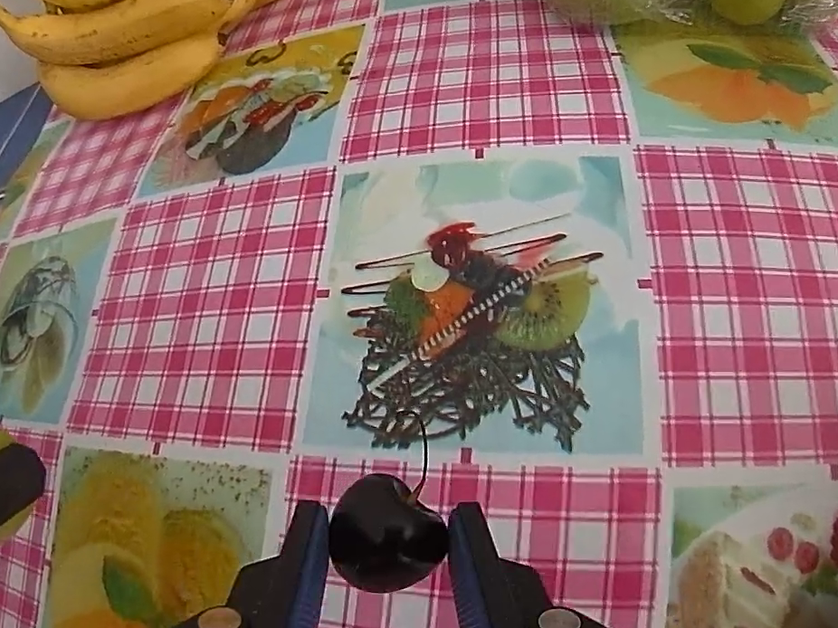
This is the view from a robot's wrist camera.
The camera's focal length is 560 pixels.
**I'm about to grab the dark cherry at column 388, row 539. How wide is it?**
2.6 cm

**I want to know how far the dark cherry at column 388, row 539 is from the camera.**
11.6 cm

